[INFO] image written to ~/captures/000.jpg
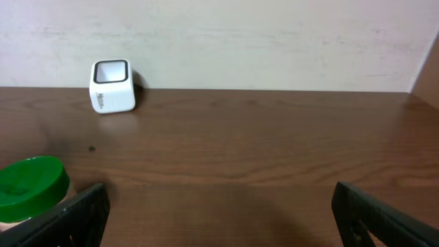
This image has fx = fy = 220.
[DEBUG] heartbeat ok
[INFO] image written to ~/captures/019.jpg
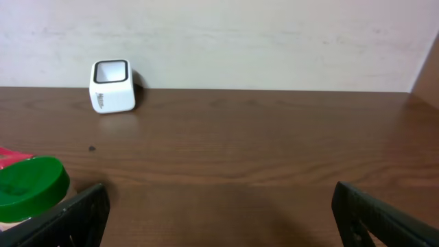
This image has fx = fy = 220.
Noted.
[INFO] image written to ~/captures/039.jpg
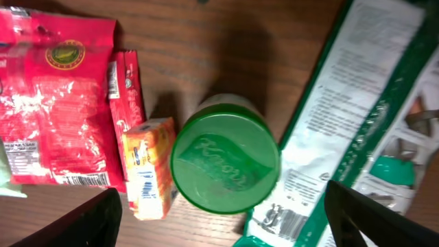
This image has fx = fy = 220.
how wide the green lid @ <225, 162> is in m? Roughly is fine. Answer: I'd say 0.07 m.
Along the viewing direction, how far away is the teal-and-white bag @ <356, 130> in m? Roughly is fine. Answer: The teal-and-white bag @ <356, 130> sits about 0.19 m away.
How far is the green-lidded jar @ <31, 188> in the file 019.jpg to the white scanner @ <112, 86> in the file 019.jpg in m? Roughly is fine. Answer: About 0.30 m, straight-line.
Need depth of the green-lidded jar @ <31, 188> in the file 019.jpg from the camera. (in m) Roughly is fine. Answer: Depth: 0.20 m.
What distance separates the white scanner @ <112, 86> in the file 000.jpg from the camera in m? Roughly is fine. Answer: It's roughly 0.47 m from the lens.
